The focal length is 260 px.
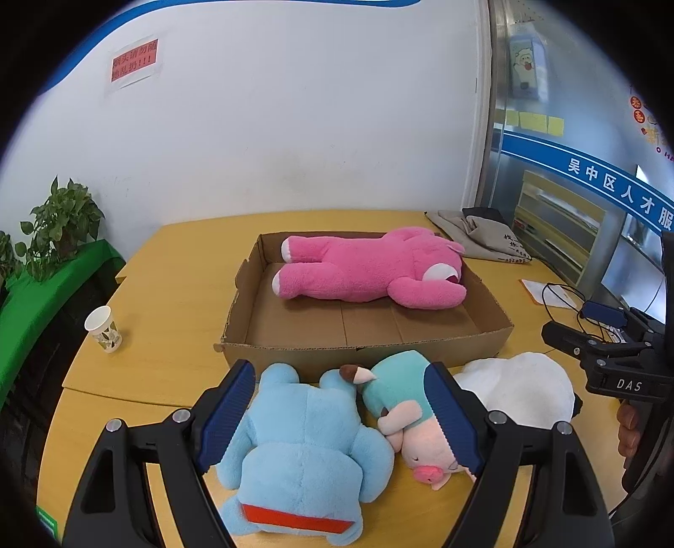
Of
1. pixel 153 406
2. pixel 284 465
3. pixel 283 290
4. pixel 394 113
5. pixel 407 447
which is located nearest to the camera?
pixel 284 465

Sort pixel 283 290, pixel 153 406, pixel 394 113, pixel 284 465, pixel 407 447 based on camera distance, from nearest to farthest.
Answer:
pixel 284 465 < pixel 407 447 < pixel 153 406 < pixel 283 290 < pixel 394 113

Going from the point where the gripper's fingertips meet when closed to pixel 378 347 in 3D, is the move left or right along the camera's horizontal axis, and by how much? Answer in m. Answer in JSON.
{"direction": "right", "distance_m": 0.051}

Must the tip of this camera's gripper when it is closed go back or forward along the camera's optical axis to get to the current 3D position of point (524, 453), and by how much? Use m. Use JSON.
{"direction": "back", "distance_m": 0.077}

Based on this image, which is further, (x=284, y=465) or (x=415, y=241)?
(x=415, y=241)

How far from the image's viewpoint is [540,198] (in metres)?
0.710

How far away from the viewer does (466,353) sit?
14.29 inches

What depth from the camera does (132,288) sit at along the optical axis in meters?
0.527

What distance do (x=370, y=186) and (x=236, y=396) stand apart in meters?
0.971

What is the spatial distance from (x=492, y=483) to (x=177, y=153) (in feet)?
3.519

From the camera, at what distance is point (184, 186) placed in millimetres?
803

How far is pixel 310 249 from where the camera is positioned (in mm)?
499

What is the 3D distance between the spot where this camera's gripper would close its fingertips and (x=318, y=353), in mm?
190

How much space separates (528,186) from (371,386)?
998 mm

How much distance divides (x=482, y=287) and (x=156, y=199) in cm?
111.5

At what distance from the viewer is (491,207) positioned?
992 mm

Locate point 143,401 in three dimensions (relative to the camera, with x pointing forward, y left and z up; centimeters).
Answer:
(29.6, 30.3, -17.3)

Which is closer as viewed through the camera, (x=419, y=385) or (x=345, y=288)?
(x=419, y=385)

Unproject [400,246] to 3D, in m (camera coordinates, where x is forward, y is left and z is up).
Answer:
(0.476, -0.120, 0.085)

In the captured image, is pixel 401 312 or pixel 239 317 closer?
pixel 239 317

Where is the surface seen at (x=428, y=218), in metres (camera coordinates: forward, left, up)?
(0.940, -0.355, 0.280)

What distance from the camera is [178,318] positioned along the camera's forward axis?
1.490 ft

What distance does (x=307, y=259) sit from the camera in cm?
50.1

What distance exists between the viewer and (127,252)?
886mm

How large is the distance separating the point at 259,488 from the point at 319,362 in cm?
18.5

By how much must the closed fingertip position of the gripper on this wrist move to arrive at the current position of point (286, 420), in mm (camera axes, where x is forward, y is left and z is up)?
(92, 48, -88)

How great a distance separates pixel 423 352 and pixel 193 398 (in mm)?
342
